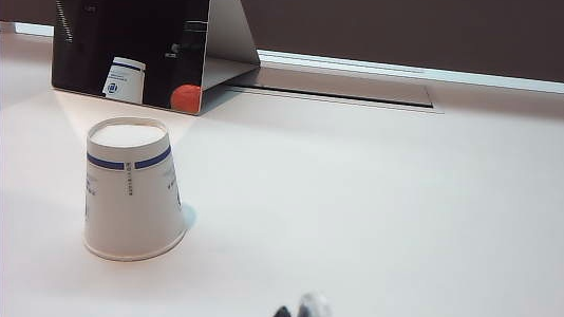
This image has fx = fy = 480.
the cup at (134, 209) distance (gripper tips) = 27.7 cm.
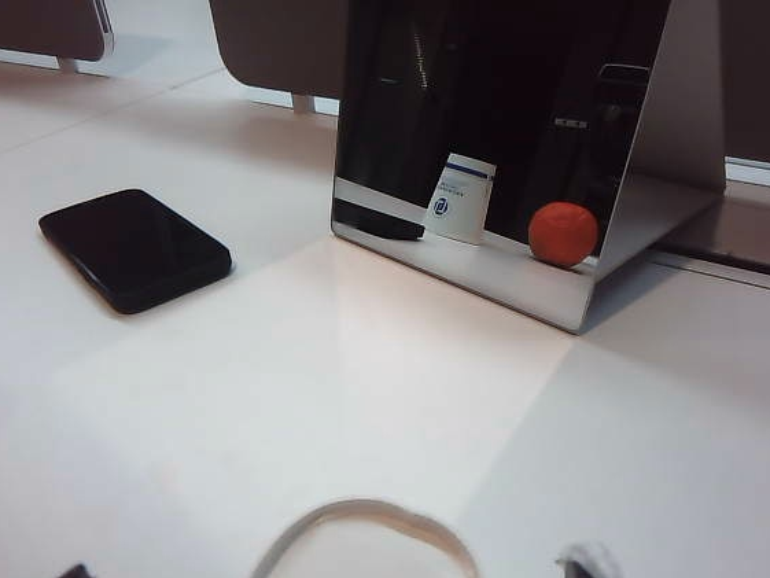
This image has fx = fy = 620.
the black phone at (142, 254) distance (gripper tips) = 36.2 cm.
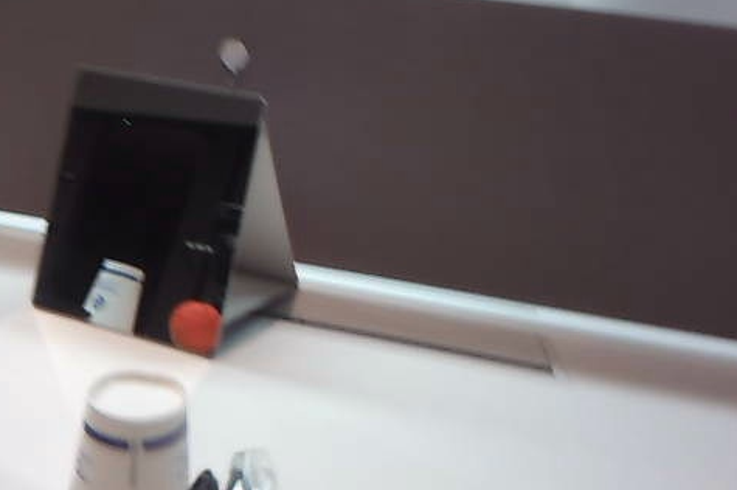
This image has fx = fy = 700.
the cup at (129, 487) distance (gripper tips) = 29.5 cm.
